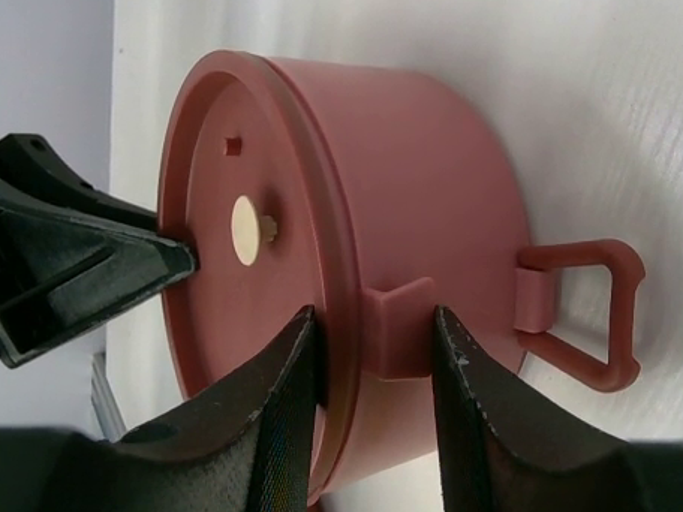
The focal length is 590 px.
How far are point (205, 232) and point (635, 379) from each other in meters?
0.157

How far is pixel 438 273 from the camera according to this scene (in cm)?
14.4

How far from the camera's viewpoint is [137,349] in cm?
61.8

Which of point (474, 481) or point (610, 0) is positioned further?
point (610, 0)

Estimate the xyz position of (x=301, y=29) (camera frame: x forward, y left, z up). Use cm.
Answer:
(27.3, 1.8, 10.7)

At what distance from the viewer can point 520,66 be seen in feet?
0.547

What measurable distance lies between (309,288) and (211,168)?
81 mm

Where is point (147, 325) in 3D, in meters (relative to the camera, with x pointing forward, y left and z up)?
(0.574, 0.182, -0.065)

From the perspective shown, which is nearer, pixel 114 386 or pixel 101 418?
pixel 114 386

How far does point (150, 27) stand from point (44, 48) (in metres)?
0.215

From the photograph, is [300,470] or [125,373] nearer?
[300,470]

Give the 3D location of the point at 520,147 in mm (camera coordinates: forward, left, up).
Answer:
(171, -54, 32)

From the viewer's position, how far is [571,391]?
0.164m

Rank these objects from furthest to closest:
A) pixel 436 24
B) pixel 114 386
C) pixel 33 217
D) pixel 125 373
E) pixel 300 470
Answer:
pixel 114 386 > pixel 125 373 > pixel 33 217 > pixel 436 24 > pixel 300 470

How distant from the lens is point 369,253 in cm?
13.3

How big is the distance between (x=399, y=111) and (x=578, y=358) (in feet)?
0.266

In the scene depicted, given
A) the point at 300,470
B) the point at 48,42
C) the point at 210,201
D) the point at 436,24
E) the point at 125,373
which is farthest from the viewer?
the point at 125,373

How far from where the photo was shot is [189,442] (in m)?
0.069

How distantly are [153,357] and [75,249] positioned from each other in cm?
33.5

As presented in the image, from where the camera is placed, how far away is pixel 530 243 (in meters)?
0.166

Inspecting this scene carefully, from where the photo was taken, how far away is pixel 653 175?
0.446 feet

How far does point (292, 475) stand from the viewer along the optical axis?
0.085 metres

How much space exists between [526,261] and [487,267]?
13mm
